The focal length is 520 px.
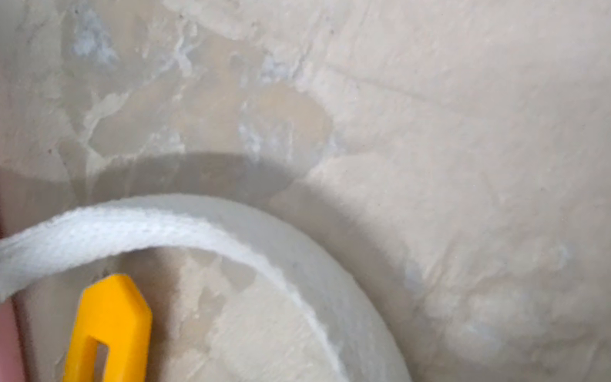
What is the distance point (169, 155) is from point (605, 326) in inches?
4.36

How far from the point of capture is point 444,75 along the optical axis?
100 mm

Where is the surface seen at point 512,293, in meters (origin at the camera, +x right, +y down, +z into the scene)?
(0.038, 0.017, 0.089)

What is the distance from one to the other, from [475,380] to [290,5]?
3.42 inches

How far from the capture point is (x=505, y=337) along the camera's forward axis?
8.9cm

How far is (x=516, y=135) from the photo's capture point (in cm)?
9.0

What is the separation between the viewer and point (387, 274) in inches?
4.11

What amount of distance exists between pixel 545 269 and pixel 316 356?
0.172ft

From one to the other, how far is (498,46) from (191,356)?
0.099 m

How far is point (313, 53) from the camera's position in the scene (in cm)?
11.9

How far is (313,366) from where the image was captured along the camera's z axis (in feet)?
0.372

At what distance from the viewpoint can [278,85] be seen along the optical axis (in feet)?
0.409

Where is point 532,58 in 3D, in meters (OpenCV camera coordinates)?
(0.042, -0.023, 0.090)

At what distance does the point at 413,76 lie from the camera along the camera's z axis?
104 mm

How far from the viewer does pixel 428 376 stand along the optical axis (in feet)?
0.319

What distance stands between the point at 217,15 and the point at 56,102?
0.221 feet

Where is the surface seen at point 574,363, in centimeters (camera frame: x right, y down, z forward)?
(4.6, 2.8, 8.1)
